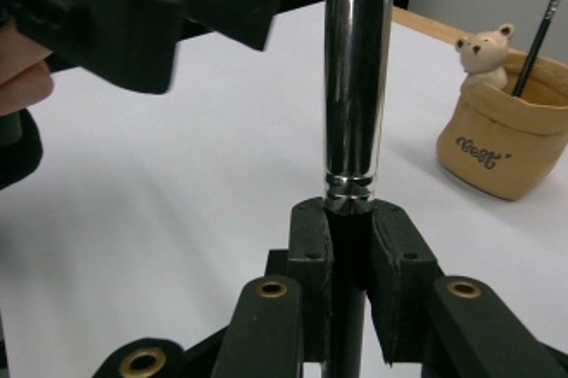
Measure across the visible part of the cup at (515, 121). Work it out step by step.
Physical span: about 7.8 cm
Endpoints: (461, 86), (562, 152)
Span in pixels = sqrt((562 - 461)^2 + (152 - 86)^2) = 121 px
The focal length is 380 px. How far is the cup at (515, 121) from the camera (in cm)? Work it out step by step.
Distance = focal length * physical span / span in pixels = 380 * 7.8 / 121 = 24.5 cm
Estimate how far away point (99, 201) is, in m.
0.280
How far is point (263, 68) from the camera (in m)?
0.428
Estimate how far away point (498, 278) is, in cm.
22.4
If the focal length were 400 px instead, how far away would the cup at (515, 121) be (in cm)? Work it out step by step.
Distance = focal length * physical span / span in pixels = 400 * 7.8 / 121 = 25.8 cm
